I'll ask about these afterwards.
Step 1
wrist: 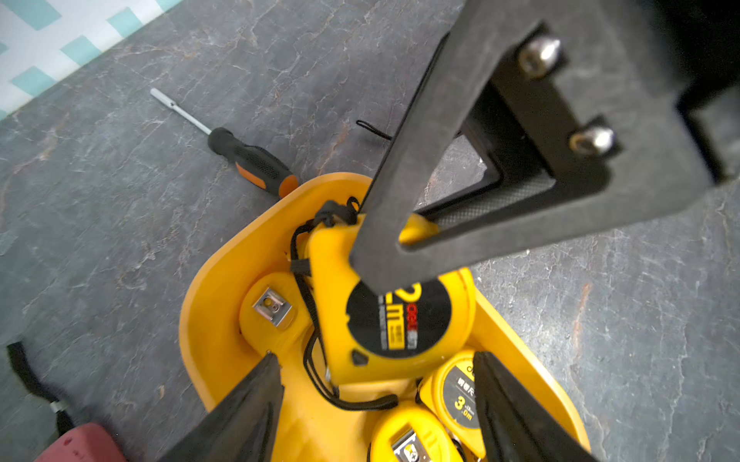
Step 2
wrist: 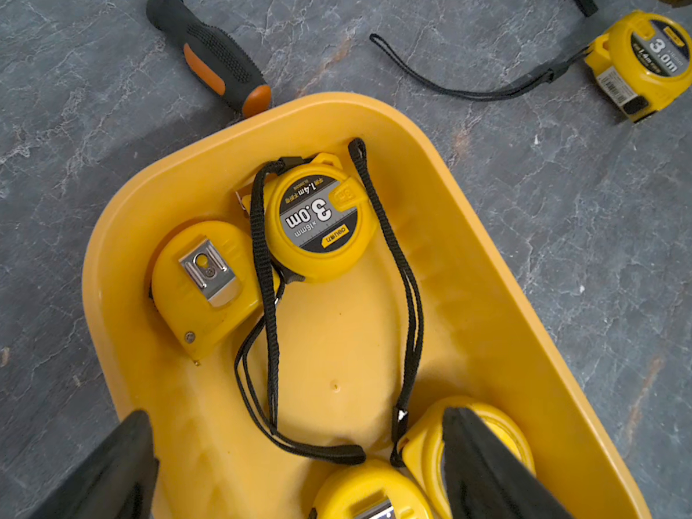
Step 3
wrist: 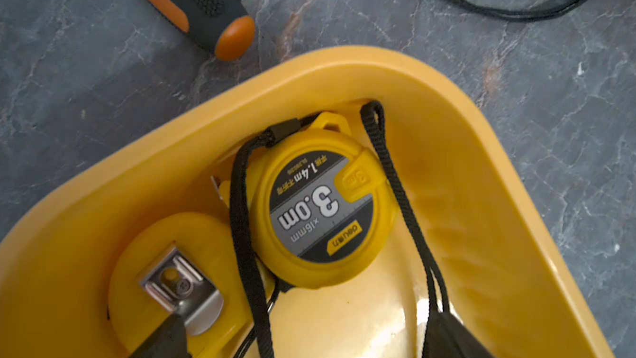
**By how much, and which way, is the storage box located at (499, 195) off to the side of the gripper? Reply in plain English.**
The lateral offset of the storage box located at (499, 195) from the gripper fingertips is 63 millimeters right.

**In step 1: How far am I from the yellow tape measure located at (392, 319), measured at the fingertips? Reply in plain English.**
The yellow tape measure located at (392, 319) sits 24 millimeters from the gripper's fingertips.

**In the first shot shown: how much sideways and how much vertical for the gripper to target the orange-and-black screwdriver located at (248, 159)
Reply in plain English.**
Lining up the fingers on the orange-and-black screwdriver located at (248, 159) means moving them 112 millimeters left and 32 millimeters up.

